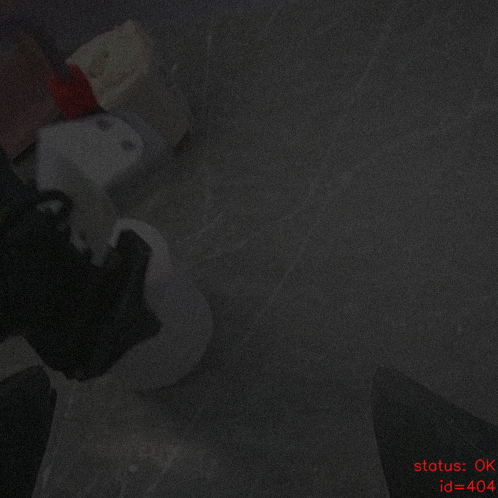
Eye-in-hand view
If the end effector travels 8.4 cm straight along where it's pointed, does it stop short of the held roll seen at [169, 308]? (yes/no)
Yes.
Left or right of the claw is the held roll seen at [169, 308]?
Easy: left.
